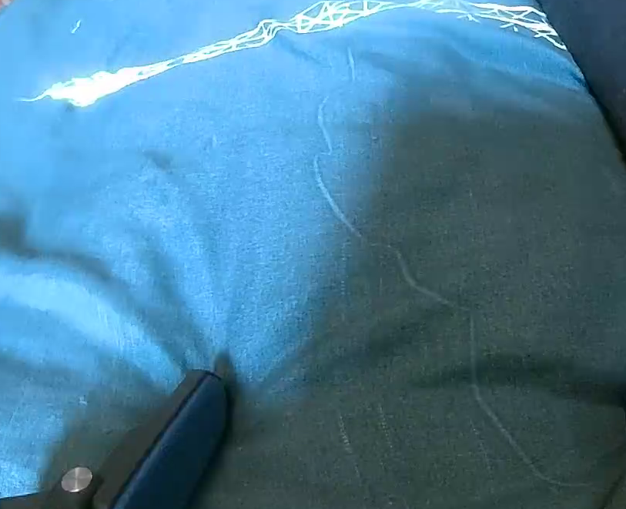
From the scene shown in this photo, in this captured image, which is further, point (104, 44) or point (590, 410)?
point (104, 44)

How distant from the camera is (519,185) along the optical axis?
12.5 cm

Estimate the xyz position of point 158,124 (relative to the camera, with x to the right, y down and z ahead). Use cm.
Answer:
(-6.8, -5.3, 18.9)

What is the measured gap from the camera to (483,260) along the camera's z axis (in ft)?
0.365

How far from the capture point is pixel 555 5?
18.4 centimetres

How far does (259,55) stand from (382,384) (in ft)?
0.553

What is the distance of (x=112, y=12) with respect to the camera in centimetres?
34.6

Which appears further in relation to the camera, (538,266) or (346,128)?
(346,128)

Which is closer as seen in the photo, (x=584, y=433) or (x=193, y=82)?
(x=584, y=433)

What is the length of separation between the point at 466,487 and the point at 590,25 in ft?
0.589

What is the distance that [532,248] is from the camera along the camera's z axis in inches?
4.36

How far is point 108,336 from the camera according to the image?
0.117 metres

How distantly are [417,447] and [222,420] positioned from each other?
4.3 centimetres

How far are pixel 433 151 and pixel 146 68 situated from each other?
0.185m

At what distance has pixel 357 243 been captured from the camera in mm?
122

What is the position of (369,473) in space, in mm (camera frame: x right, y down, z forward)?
(9, 43, 87)

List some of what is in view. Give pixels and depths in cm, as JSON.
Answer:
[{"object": "blue bedspread", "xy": [248, 160], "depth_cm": 15.3}]

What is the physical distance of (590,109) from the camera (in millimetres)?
145
